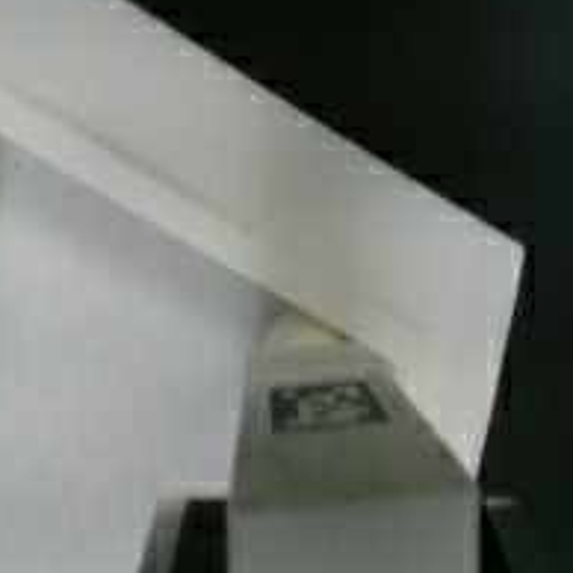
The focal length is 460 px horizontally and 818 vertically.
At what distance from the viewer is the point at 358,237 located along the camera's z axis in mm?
121

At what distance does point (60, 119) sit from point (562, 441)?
6.43 inches

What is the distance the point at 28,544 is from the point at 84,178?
0.080 m

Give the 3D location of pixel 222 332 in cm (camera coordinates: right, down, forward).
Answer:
(-2.0, 0.8, 15.0)

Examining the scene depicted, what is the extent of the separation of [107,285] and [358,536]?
0.110 metres

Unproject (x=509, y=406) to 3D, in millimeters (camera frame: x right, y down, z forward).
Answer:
(75, 23, 154)

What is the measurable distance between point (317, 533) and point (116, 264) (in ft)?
0.347

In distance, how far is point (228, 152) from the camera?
4.68 inches

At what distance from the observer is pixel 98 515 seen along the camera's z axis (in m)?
0.156

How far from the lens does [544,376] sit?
6.03 inches

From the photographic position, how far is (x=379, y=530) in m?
0.063

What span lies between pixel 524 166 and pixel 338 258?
0.229 ft

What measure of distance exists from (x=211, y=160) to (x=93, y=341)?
2.34 inches

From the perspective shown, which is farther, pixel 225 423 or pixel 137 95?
pixel 225 423

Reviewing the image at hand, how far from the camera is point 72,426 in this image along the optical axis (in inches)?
6.03

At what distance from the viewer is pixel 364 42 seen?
0.471 ft

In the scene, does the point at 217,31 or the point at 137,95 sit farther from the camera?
the point at 217,31

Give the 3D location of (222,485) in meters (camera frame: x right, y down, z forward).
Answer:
(-0.021, 0.037, 0.155)

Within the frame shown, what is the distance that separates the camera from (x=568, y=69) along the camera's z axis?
14.5 centimetres

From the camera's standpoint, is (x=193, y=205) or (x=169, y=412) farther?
(x=169, y=412)

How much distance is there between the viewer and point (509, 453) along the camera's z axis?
156 mm
